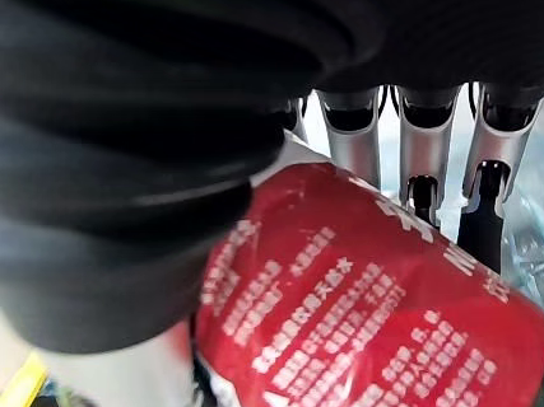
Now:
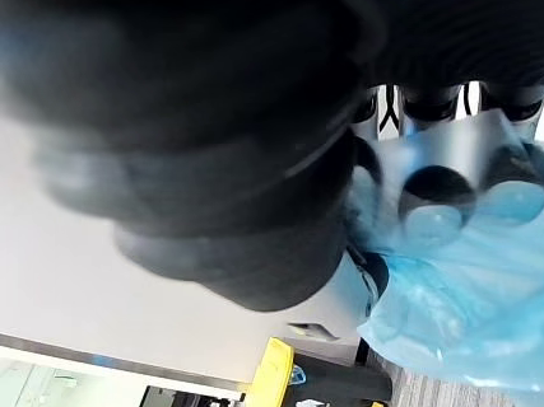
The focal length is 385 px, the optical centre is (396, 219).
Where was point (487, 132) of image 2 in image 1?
moved
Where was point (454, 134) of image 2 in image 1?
moved
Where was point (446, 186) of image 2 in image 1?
moved
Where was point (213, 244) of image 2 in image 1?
on the gripper
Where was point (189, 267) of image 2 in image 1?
on the gripper
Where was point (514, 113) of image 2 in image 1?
on the gripper
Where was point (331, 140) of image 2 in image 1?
on the gripper
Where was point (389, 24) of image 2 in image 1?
on the gripper
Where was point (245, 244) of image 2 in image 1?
on the gripper
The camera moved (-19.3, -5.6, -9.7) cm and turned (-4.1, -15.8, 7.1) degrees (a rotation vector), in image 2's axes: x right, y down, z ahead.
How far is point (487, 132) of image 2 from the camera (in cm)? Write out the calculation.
Same point in image 1: it moved, so can't triangulate
Depth by eye ≈ 10.7 cm
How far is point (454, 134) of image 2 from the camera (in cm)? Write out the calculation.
Same point in image 1: it moved, so can't triangulate
Depth by eye ≈ 10.6 cm
